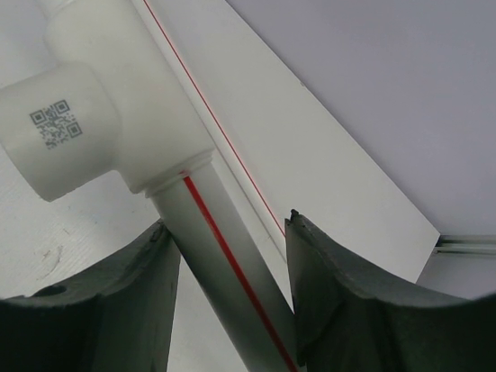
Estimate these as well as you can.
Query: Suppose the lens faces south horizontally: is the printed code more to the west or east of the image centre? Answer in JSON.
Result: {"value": "east"}
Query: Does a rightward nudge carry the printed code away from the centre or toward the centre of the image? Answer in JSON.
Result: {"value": "toward the centre"}
